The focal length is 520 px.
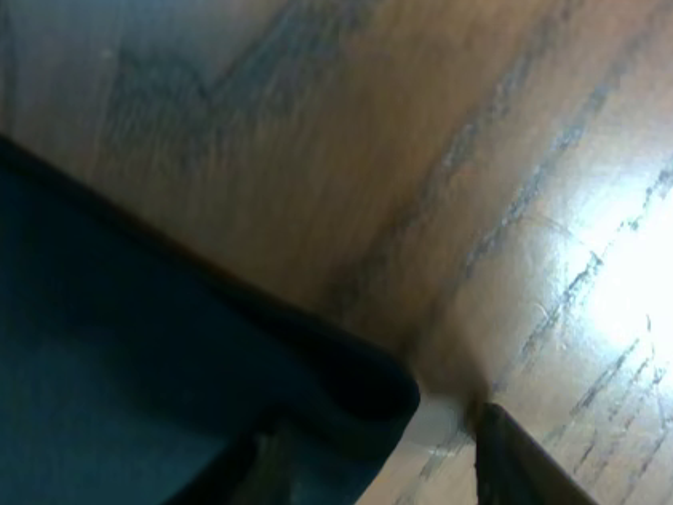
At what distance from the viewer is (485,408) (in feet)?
0.302

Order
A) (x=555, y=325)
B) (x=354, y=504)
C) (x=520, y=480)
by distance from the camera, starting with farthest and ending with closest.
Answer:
(x=354, y=504), (x=555, y=325), (x=520, y=480)

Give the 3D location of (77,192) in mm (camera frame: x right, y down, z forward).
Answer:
(-43, -10, 92)

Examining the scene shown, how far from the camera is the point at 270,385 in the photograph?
9.7 centimetres

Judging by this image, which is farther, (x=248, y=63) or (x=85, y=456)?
(x=85, y=456)

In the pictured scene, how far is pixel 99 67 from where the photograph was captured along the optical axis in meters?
0.084

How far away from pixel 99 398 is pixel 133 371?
1.1cm

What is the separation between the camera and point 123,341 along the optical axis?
0.100 meters

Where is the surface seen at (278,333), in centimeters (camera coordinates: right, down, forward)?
(-1.0, 1.4, 9.4)

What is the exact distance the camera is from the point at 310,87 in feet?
0.258

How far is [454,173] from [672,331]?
0.046m

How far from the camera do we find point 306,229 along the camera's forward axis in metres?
0.087

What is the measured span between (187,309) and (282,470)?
0.032 meters

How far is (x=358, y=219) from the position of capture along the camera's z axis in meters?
0.085

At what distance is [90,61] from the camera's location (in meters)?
0.084

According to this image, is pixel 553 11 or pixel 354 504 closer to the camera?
pixel 553 11

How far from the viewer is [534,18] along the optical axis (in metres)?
0.069

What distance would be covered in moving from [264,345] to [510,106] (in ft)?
0.191

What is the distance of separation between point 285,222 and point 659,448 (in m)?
0.080

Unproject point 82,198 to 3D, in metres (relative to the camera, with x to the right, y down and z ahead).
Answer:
(-0.042, -0.009, 0.091)

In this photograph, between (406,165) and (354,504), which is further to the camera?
(354,504)

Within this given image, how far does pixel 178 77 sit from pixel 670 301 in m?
0.086

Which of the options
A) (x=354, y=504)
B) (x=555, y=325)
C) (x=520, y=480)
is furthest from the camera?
(x=354, y=504)
